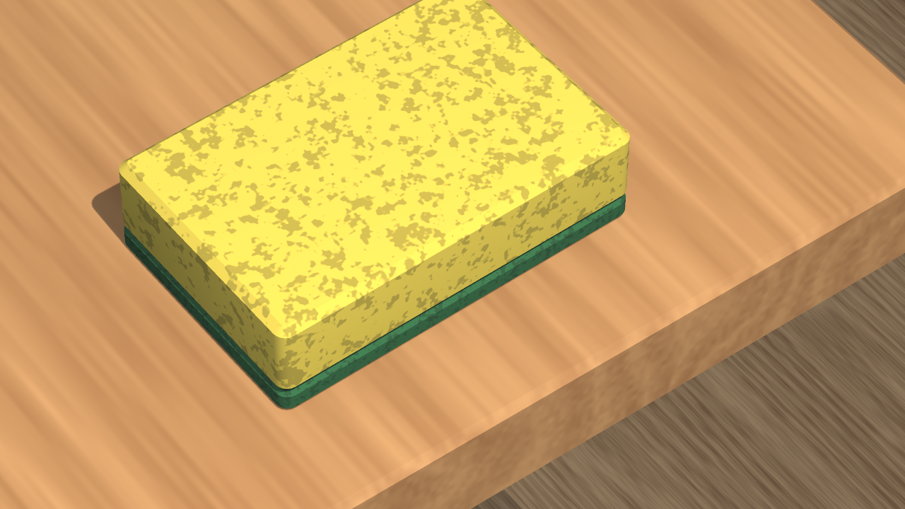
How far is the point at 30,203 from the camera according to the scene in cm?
88.9

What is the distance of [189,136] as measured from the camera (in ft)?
2.840

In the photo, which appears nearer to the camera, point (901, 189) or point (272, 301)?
point (272, 301)

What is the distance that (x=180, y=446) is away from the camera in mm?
842

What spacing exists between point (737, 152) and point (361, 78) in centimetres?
9.4

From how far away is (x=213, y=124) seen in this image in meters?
0.868

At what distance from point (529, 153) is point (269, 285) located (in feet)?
0.231

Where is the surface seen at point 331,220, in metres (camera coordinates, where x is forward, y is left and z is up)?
(0.849, 0.027, 0.008)

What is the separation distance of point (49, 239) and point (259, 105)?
5.9 centimetres

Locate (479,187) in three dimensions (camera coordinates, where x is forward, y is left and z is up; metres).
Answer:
(0.856, -0.006, 0.015)

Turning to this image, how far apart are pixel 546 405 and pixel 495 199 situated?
0.048 meters

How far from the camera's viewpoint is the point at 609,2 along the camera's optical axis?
93.4 centimetres

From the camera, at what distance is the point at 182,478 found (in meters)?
0.836

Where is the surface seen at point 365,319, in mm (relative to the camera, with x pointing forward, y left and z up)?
(844, 19, -14)

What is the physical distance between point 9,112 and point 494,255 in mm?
129

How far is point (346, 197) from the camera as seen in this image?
2.801 feet

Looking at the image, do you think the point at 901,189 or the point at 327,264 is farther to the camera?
the point at 901,189

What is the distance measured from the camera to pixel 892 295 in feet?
6.396

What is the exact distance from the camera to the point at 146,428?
84.5 centimetres
